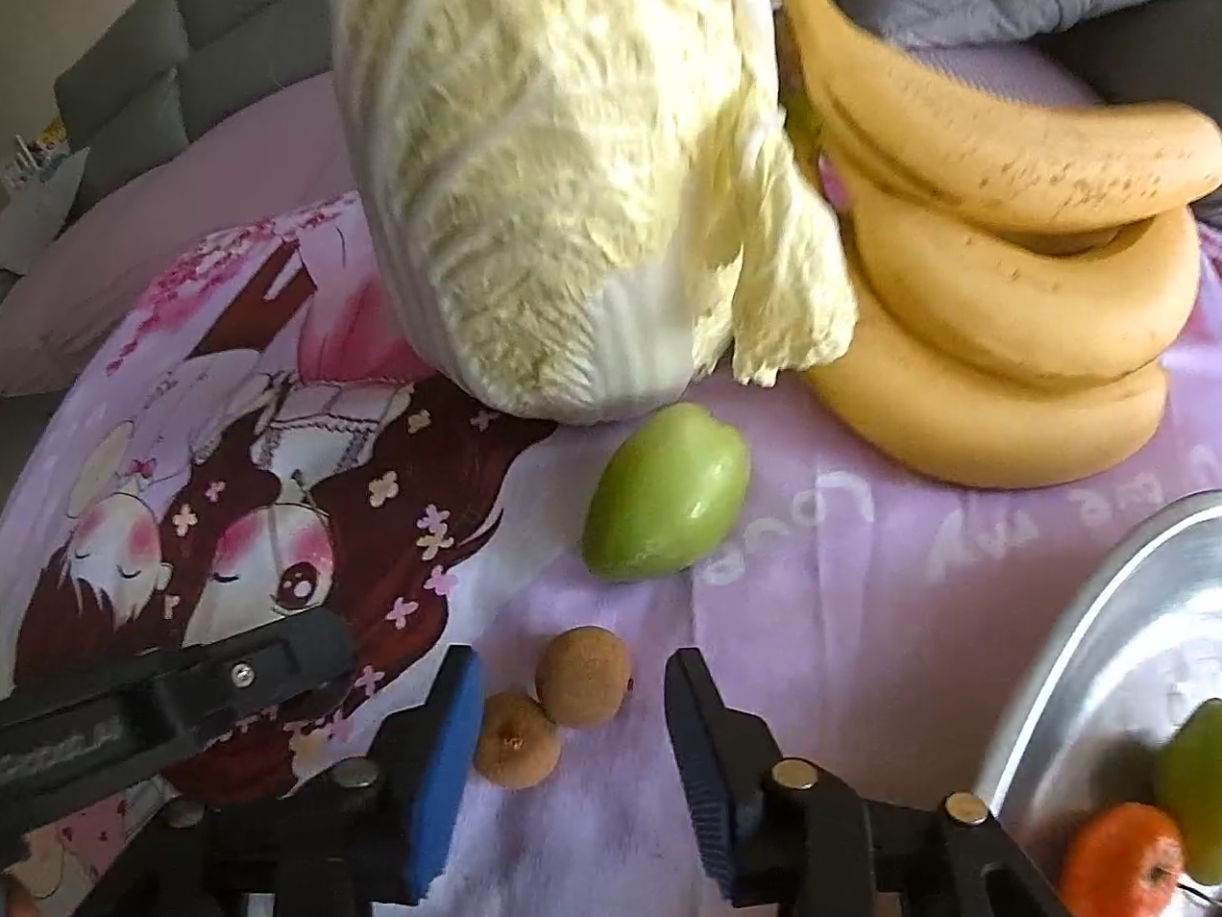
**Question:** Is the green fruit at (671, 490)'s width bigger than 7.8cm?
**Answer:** No

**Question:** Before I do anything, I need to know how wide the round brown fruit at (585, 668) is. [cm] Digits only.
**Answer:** 2.4

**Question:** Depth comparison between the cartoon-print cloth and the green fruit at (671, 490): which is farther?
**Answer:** cartoon-print cloth

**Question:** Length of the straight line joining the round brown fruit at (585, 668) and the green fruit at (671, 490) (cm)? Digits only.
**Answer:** 4.9

